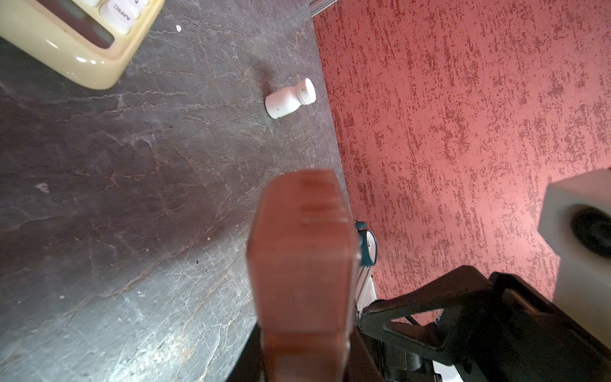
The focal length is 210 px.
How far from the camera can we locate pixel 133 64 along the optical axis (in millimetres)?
176

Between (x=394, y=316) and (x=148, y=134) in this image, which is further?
(x=148, y=134)

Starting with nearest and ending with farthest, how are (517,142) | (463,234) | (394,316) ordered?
(394,316), (517,142), (463,234)

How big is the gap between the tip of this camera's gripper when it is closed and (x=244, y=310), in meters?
0.166

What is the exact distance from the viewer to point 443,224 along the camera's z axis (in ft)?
1.926

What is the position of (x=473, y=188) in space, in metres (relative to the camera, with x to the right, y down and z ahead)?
(0.433, -0.003, 0.546)

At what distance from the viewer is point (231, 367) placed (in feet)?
0.203

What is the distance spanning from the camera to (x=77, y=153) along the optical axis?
13.8 centimetres

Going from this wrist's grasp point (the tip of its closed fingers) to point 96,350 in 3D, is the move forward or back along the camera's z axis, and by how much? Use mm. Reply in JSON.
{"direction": "forward", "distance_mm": 36}

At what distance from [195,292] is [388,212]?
1.896 ft

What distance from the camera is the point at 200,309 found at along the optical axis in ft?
0.623

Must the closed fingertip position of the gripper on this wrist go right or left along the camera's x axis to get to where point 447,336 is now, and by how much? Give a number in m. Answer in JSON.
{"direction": "right", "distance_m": 0.095}

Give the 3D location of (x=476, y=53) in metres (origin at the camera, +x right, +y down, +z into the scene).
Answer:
(0.409, -0.301, 0.507)

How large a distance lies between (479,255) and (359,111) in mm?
485

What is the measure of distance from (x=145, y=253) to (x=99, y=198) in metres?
0.046

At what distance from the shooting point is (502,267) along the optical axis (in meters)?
0.542

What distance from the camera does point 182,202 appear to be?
0.193 m

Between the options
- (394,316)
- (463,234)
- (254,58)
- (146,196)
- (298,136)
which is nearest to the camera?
(394,316)

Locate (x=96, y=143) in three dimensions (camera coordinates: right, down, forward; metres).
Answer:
(-0.142, -0.030, 0.147)

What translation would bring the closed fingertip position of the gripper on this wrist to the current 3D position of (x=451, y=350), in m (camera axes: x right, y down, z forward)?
(0.100, 0.049, 0.049)

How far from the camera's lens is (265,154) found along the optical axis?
0.314m

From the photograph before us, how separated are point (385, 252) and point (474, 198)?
0.890 feet

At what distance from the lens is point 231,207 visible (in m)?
0.241

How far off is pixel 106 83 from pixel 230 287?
18.7 centimetres

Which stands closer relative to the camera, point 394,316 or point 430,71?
point 394,316

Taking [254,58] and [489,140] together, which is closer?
[254,58]

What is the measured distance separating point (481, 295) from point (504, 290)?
0.025 meters
